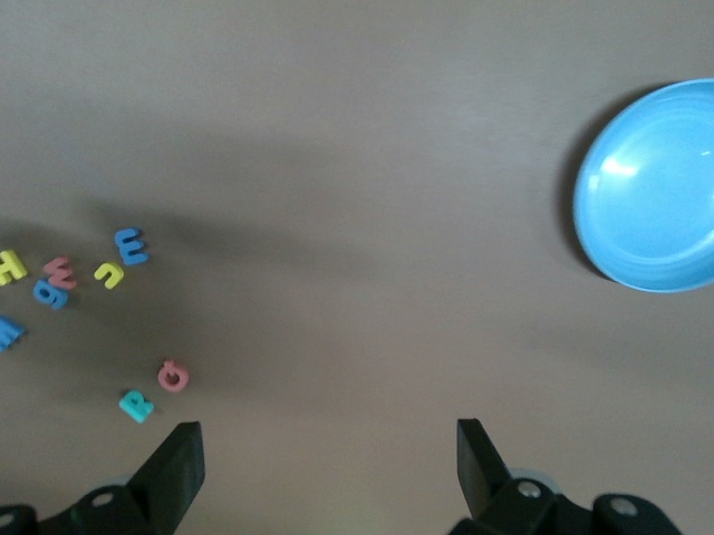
Q1. Work out where to send the fingers, relative to themselves, to reach the blue plate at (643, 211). (in cm) Say it as you would aloud.
A1. Right: twenty-nine centimetres, up: nine centimetres, forward: twenty-six centimetres

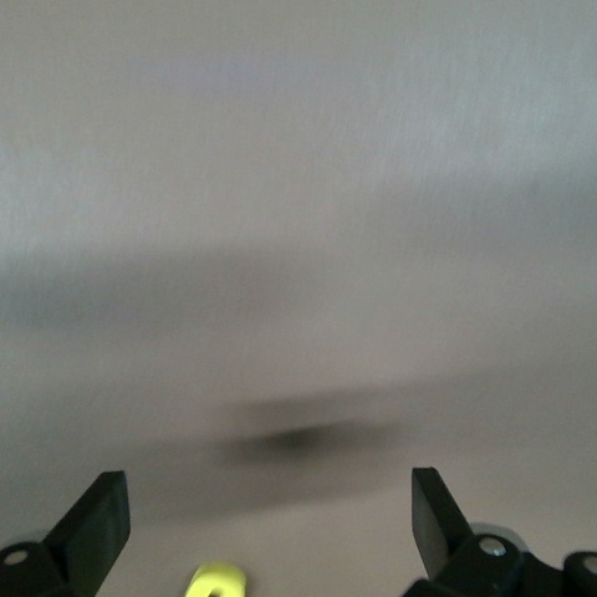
Q2. Work out where to send the fingers, relative to themselves, to reach the small yellow arch-shaped toy letter. (in cm) Say it as you would aloud.
A2. Left: two centimetres, down: six centimetres, forward: three centimetres

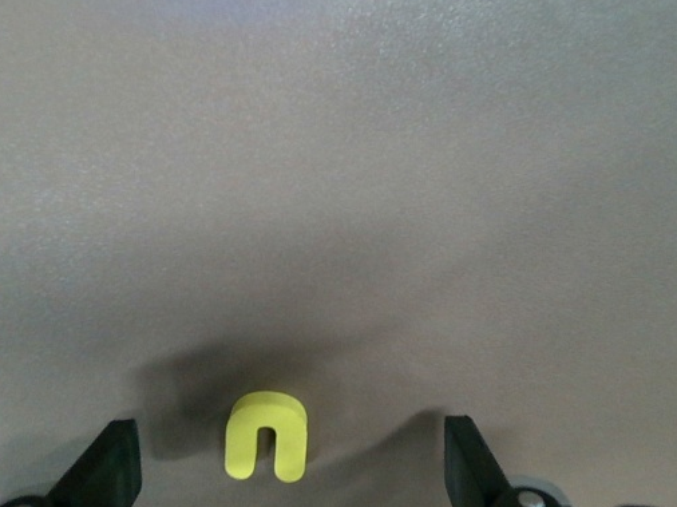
Q3. Work out where to send the fingers, relative to themselves, to reach the small yellow arch-shaped toy letter. (in cm) Say it as you would aloud.
A3. Left: one centimetre, up: one centimetre, back: two centimetres

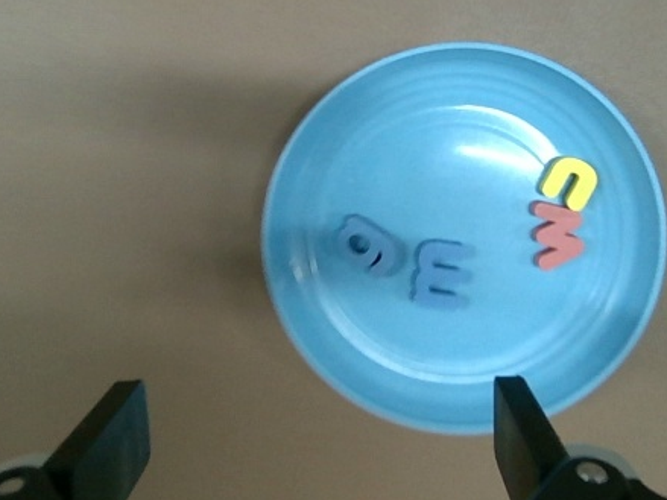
Q4. Work out where to send the fingers, relative to themselves, to reach the small yellow arch-shaped toy letter. (in cm) Say it as you would aloud.
A4. Right: eleven centimetres, up: five centimetres, forward: thirteen centimetres

